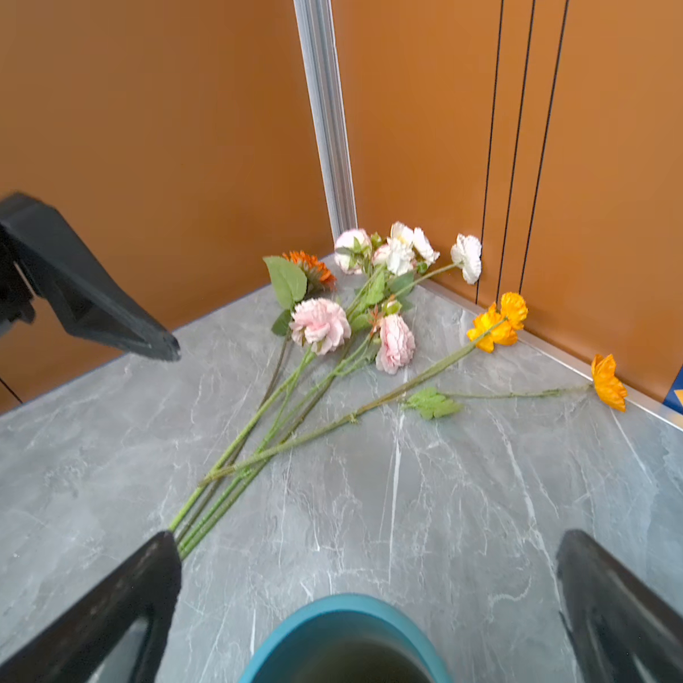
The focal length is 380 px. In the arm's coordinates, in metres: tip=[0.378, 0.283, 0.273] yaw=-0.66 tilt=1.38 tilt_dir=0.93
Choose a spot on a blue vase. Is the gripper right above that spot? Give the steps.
Blue vase: pixel (371, 634)
Spot straight below the gripper: (377, 619)
Error right in the image ~ -0.004 m
Error up in the image ~ 0.002 m
Image right, in the arm's axes = (cos(yaw), sin(yaw)) = (cos(-0.66), sin(-0.66)) = (0.790, -0.613)
Image up, in the arm's axes = (-sin(yaw), cos(yaw)) = (0.613, 0.790)
Move = error right * image right + error up * image up = -0.004 * (0.790, -0.613) + 0.002 * (0.613, 0.790) = (-0.002, 0.004) m
Goal = tip + move = (0.378, 0.283) + (-0.002, 0.004) = (0.376, 0.287) m
Distance to move = sqrt((-0.002)**2 + 0.004**2) = 0.004 m
Lined up (within 0.02 m)? 0.004 < 0.02, so yes
